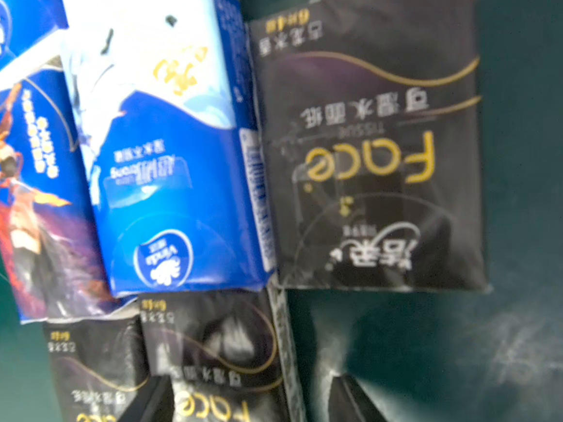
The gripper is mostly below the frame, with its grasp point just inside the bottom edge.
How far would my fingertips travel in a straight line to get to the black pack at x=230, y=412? 3 millimeters
